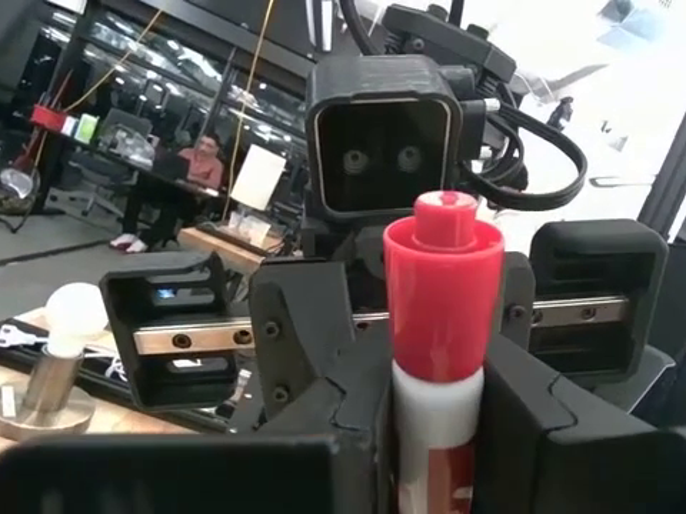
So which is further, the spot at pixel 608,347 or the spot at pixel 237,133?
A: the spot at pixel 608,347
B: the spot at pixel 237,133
B
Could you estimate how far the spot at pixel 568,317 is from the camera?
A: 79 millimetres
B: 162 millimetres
B
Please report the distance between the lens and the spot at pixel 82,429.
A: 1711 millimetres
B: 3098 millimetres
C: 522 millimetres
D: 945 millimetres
C
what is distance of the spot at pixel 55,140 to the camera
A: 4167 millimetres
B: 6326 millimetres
A
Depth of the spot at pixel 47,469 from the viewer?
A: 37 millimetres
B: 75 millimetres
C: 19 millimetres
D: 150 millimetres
A
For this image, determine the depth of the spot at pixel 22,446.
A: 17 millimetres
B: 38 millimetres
B
